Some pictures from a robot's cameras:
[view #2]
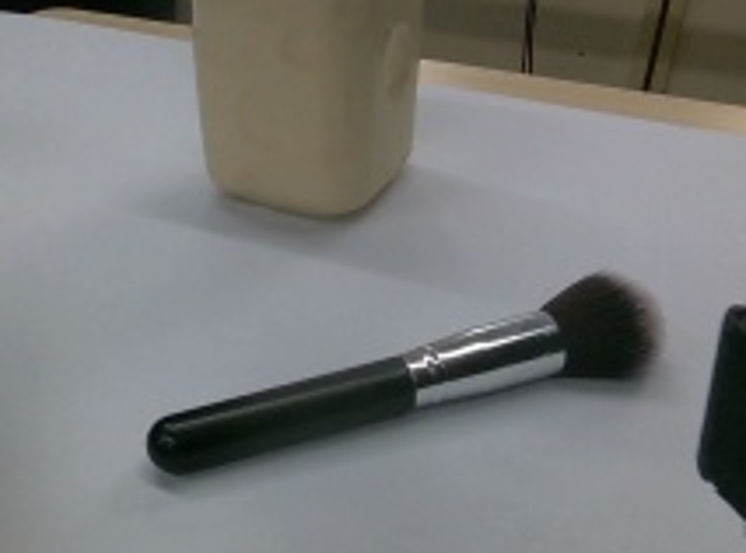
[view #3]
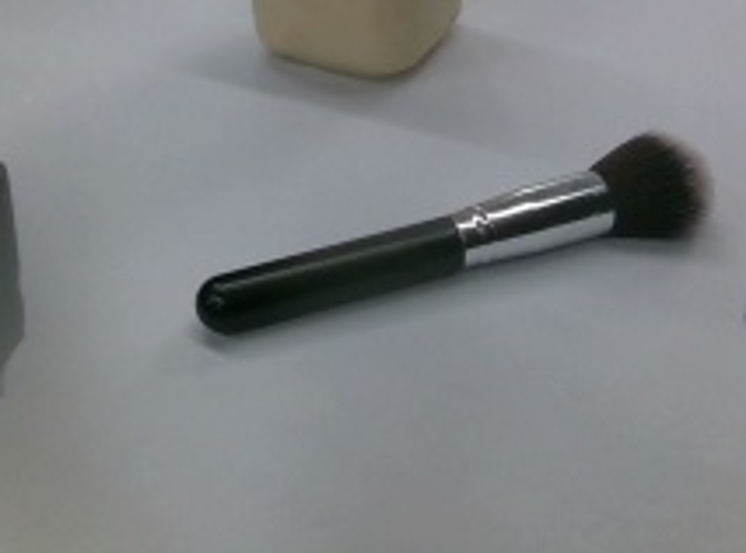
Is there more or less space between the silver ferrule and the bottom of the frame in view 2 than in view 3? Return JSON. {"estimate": "less"}
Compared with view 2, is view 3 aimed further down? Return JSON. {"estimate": "yes"}
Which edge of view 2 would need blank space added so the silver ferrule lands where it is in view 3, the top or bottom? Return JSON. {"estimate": "bottom"}
